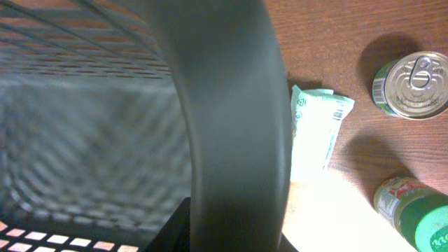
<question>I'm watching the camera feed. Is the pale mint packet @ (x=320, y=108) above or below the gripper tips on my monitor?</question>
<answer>Above.</answer>
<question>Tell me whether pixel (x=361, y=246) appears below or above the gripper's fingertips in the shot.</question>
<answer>Below.</answer>
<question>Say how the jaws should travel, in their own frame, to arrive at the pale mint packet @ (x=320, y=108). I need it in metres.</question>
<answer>0.117 to the right, 0.023 down, 0.182 forward</answer>
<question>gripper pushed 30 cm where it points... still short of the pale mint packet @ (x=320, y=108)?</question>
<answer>No.</answer>
